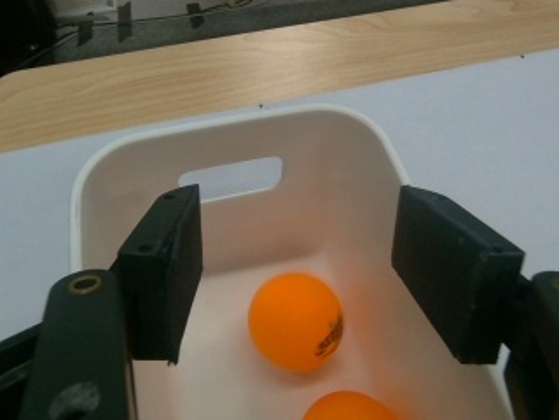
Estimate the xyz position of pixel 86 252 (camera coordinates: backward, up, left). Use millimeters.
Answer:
(-103, -12, 54)

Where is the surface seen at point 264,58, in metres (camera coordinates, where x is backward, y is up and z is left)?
(-0.315, 0.126, 0.013)

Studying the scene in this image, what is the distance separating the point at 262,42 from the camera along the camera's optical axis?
325 millimetres

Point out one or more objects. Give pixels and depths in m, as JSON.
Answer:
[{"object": "white bin", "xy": [100, 167], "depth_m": 0.116}]

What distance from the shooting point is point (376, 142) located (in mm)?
125

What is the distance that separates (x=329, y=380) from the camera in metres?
0.175

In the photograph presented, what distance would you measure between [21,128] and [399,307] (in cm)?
28.6

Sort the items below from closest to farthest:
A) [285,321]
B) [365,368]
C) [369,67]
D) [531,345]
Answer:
[531,345] → [285,321] → [365,368] → [369,67]

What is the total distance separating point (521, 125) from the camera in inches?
10.18

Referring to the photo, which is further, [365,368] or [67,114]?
[67,114]

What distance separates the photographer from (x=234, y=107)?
0.288 m

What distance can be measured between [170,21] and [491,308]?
1.578 metres

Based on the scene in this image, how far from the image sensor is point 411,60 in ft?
1.050

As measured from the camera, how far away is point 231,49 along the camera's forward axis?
31.9cm

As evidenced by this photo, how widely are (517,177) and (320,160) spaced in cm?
15.8

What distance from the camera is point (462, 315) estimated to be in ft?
0.246

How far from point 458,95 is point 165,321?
0.877 ft

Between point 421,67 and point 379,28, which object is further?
point 379,28
